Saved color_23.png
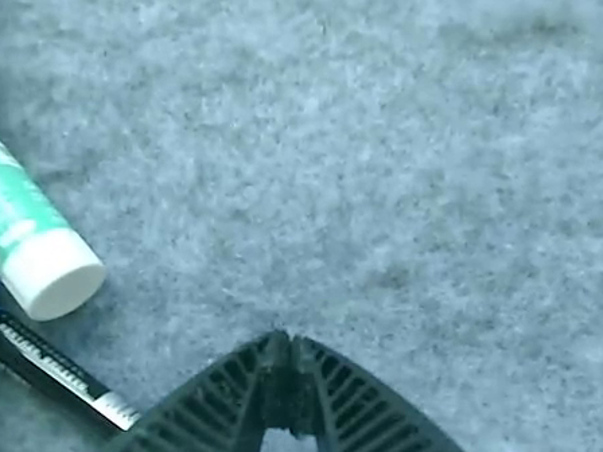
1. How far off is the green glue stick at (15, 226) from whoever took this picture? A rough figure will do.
14 centimeters
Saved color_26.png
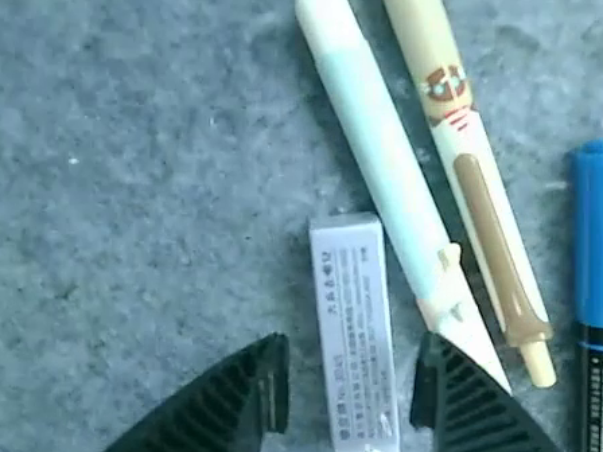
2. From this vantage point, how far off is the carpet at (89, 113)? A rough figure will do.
14 centimeters
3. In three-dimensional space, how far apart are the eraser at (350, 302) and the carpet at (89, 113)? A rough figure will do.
7 centimeters
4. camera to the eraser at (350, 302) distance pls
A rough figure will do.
13 centimeters
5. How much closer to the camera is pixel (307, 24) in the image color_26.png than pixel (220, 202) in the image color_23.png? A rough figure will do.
2 centimeters
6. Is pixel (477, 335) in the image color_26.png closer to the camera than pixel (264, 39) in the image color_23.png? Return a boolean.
true
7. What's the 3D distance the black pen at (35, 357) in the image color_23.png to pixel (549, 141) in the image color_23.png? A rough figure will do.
13 centimeters
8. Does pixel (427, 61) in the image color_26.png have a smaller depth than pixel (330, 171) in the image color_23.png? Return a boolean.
true
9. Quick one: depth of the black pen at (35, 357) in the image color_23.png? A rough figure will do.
14 centimeters
